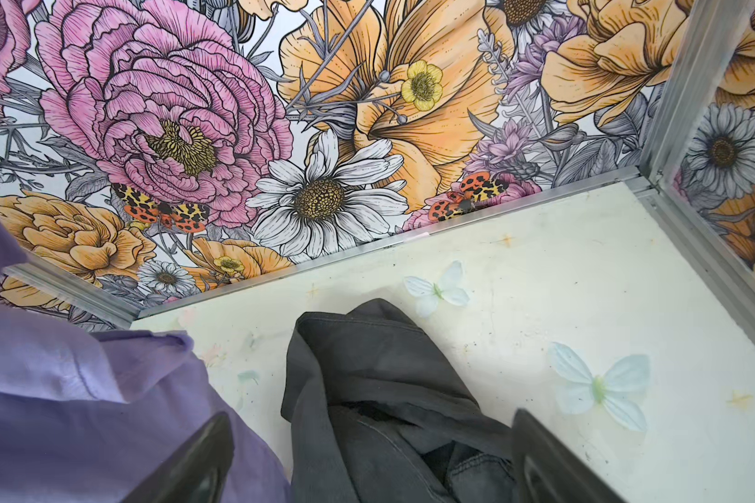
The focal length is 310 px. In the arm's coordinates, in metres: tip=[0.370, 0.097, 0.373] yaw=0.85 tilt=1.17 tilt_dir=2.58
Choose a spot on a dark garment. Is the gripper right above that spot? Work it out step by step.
Dark garment: pixel (398, 444)
Where the gripper would land: (471, 487)
Gap right in the picture ≈ -0.067 m
Gap up in the picture ≈ 0.037 m
Picture right, in the arm's axes = (cos(yaw), sin(yaw)) = (cos(0.85), sin(0.85)) = (0.660, 0.751)
Picture up, in the arm's axes = (-sin(yaw), cos(yaw)) = (-0.751, 0.660)
Move = gap right * picture right + gap up * picture up = -0.067 * (0.660, 0.751) + 0.037 * (-0.751, 0.660) = (-0.072, -0.026) m
Target = tip + move = (0.370, 0.097) + (-0.072, -0.026) = (0.298, 0.071) m
Length of the move = sqrt((-0.072)^2 + (-0.026)^2) = 0.077 m
Lined up (within 0.02 m)? 0.077 >= 0.02, so no
